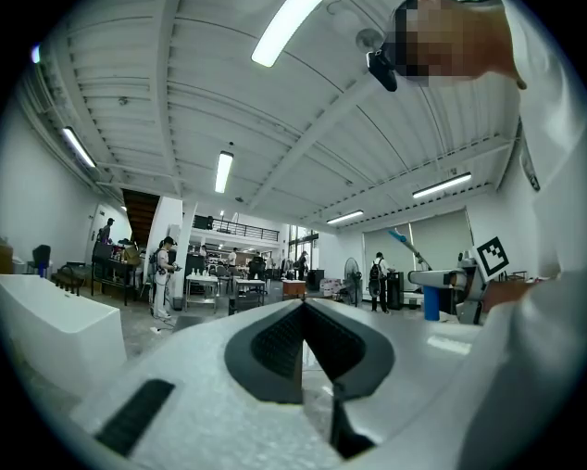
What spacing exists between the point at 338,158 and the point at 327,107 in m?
0.870

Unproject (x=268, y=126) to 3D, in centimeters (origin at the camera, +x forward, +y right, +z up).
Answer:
(153.6, -32.8, 140.9)

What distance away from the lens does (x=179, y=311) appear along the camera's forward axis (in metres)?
2.387

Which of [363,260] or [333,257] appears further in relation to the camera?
[333,257]

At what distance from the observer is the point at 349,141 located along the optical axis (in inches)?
65.46

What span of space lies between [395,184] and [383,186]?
25.4 cm

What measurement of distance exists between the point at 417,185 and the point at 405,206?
1.175m

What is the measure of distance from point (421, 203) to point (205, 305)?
650.5cm

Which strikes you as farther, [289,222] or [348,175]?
[289,222]

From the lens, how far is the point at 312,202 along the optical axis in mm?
3654

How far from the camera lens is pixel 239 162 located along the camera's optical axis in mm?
2241

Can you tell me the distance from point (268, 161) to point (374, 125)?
1696 mm

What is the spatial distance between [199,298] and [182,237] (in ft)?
5.015

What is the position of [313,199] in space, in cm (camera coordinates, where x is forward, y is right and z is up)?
(349.4, 50.9, 90.5)

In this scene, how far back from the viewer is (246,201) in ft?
12.375

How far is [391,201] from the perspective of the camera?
324.3 cm

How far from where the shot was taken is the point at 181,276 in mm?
2804

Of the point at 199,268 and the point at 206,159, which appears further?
the point at 199,268

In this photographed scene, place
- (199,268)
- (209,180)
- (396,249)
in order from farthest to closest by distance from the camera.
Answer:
(396,249)
(199,268)
(209,180)

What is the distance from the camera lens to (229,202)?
3690 mm

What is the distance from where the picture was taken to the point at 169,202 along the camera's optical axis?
338.7 cm

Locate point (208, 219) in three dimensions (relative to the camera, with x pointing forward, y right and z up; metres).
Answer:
(5.600, -3.712, 0.678)

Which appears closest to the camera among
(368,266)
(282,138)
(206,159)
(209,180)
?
(282,138)
